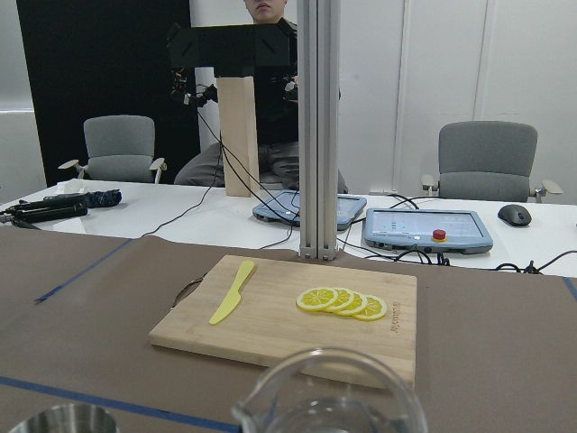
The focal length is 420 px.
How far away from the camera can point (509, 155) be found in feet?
6.581

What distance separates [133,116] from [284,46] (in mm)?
1703

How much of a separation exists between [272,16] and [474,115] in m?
1.399

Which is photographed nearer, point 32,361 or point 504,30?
point 32,361

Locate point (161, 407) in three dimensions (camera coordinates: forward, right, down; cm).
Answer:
(44.7, -13.7, 20.6)

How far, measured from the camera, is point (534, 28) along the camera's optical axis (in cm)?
216.9

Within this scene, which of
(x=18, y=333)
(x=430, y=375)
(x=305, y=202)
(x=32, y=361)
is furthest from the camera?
(x=305, y=202)

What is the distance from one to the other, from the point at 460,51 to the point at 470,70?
0.118m

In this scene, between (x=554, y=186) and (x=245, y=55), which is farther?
(x=554, y=186)

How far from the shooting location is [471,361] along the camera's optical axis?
499mm

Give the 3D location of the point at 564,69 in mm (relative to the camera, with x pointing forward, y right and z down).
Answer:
(2204, 1462, -771)

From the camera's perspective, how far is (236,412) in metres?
0.425

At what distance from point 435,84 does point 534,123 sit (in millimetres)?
585

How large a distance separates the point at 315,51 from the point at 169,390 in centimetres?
49.9

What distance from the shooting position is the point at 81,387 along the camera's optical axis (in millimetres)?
478

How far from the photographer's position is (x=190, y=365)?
506mm

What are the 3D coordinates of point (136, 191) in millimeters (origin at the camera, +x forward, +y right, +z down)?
(1539, -565, -86)

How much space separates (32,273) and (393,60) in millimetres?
2188

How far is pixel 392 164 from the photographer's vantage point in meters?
2.592

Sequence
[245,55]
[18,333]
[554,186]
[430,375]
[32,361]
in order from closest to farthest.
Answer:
[430,375] → [32,361] → [18,333] → [245,55] → [554,186]

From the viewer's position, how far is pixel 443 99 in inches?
94.28

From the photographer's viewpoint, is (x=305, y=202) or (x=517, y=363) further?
(x=305, y=202)

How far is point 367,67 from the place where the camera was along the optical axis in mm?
2433
